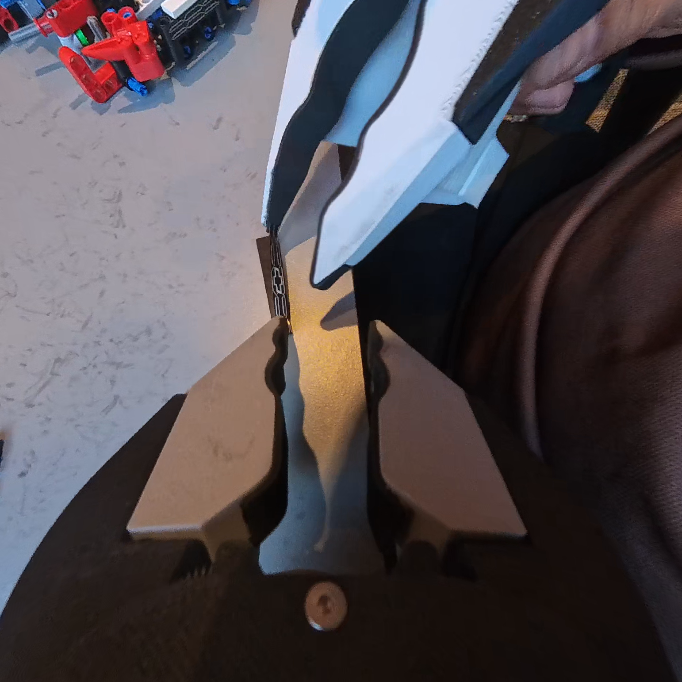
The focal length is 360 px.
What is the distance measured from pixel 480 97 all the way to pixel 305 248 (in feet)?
0.313

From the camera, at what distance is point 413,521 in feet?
0.216

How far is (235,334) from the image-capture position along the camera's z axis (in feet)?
0.516

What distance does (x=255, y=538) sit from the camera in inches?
2.80

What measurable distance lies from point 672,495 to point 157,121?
0.268m

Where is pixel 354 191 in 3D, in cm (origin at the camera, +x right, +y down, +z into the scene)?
(0.4, -4.5, 11.0)

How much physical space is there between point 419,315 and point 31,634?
22.6 centimetres

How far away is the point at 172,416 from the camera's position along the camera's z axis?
0.084m

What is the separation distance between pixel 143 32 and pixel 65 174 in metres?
0.076

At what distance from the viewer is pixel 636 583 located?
12.8 centimetres

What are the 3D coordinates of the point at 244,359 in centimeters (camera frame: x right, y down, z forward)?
(-2.9, 0.6, 10.6)

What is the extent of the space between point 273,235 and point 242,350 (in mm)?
70

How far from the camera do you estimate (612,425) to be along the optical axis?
133 millimetres

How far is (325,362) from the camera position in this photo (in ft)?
0.505

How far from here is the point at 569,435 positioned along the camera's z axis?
14.9 cm

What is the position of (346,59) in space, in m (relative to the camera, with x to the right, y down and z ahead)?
(0.001, -0.095, 0.126)

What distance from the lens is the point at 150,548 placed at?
5.8 centimetres

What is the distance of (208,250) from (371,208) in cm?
9.1
